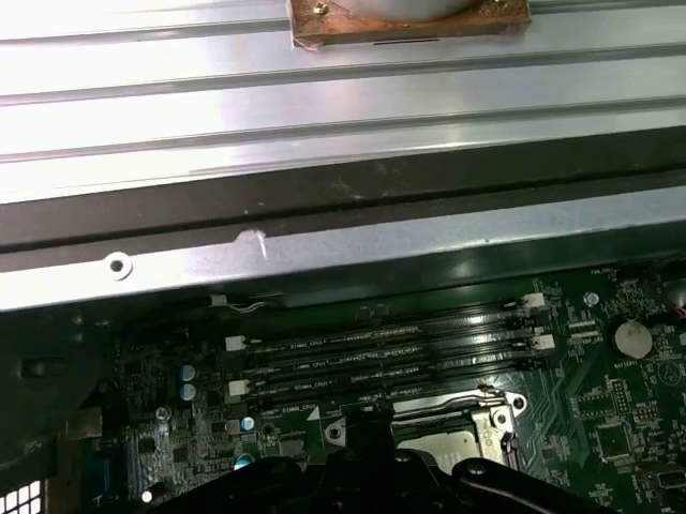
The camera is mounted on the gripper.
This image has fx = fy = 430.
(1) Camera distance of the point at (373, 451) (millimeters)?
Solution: 113 millimeters
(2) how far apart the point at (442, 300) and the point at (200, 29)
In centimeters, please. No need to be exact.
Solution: 23 centimeters
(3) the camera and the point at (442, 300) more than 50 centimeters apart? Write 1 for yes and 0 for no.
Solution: 0
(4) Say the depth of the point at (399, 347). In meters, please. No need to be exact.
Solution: 0.22 meters
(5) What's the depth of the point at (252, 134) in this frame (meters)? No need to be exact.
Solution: 0.26 meters
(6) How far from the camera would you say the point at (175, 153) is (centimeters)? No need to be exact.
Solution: 26 centimeters
